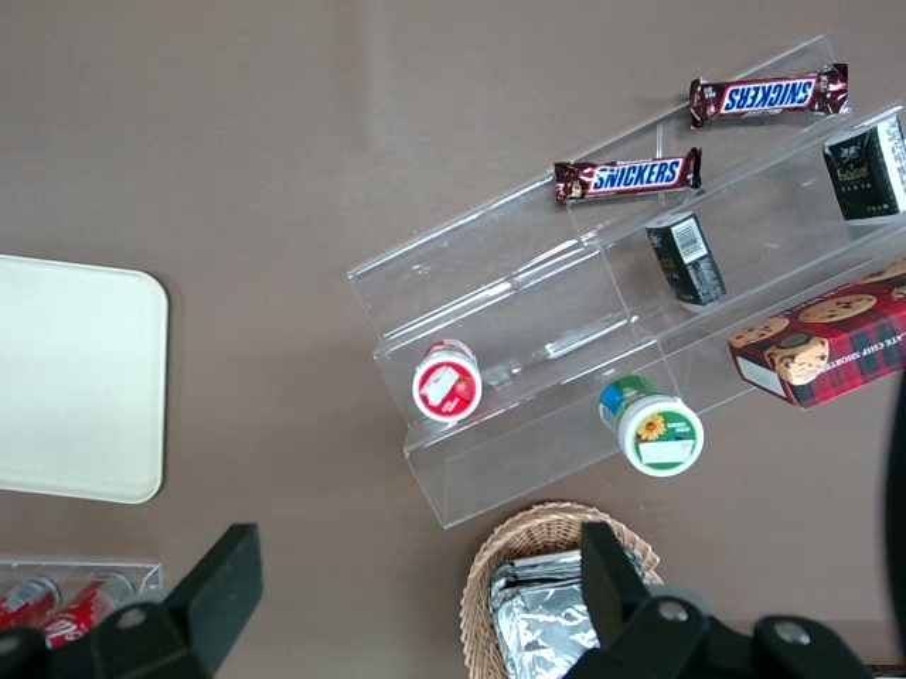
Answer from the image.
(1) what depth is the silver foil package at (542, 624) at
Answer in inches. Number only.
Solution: 20.4
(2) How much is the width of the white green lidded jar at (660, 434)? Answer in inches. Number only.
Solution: 1.9
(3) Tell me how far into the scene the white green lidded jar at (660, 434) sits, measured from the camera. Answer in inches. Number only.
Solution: 14.0
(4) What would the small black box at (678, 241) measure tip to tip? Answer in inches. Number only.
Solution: 3.1
